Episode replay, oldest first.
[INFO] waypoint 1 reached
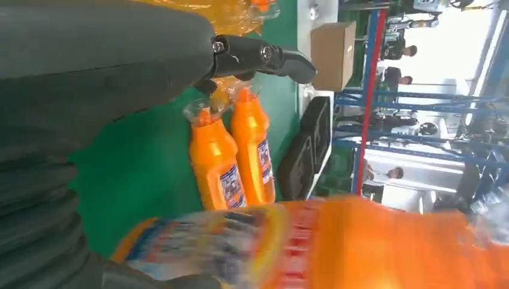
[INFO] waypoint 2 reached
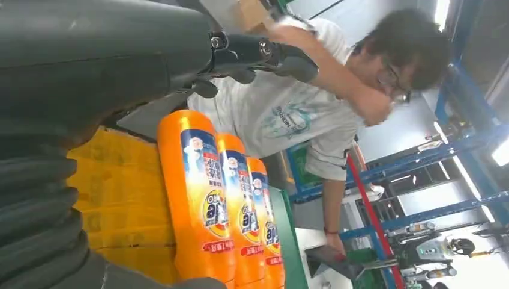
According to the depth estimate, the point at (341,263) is 75.6 centimetres from the camera.
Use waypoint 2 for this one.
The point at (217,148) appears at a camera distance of 42.5 centimetres.
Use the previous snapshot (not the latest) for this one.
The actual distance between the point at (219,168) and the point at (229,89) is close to 15.6 centimetres.
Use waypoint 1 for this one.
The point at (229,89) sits 49.5 centimetres from the camera.
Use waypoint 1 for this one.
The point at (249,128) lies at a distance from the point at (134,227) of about 27.1 centimetres.
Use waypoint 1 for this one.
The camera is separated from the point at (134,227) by 34.4 centimetres.
